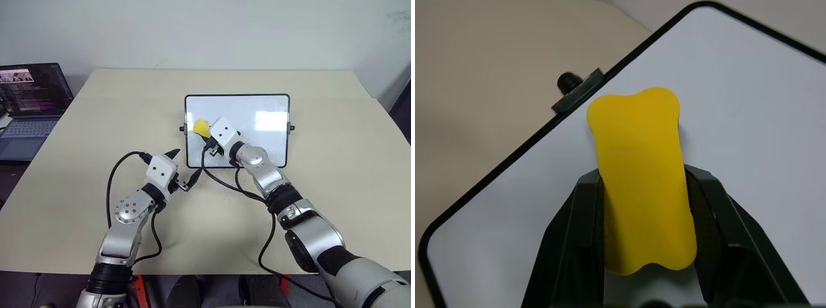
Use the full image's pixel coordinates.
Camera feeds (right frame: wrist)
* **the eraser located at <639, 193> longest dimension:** 2.4 in
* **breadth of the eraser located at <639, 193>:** 1.1 in
